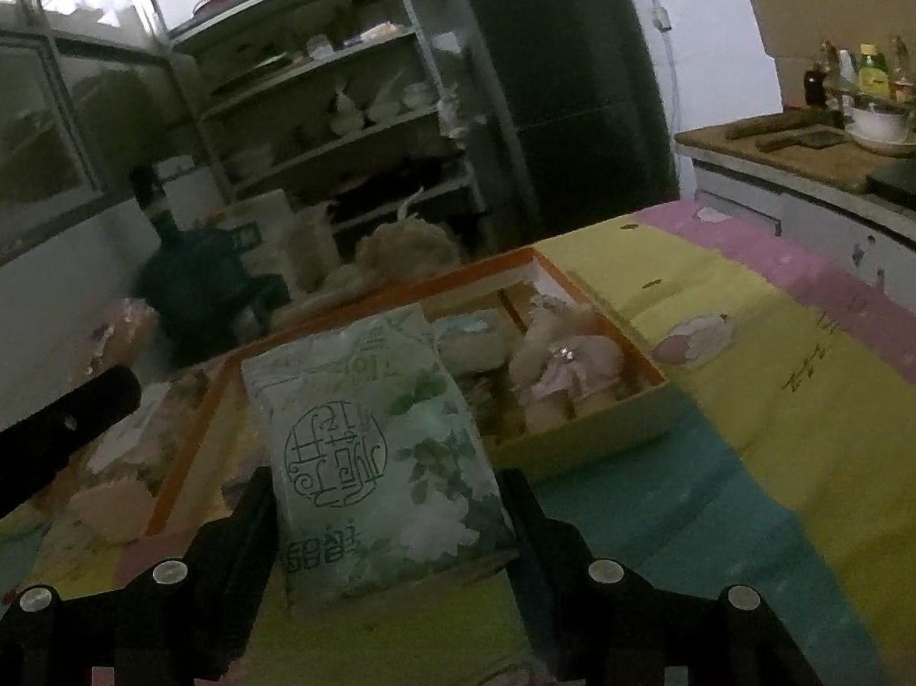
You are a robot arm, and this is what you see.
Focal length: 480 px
In reality, the green floral tissue packet is five centimetres wide.
Measured from the camera, the green floral tissue packet is eleven centimetres away.
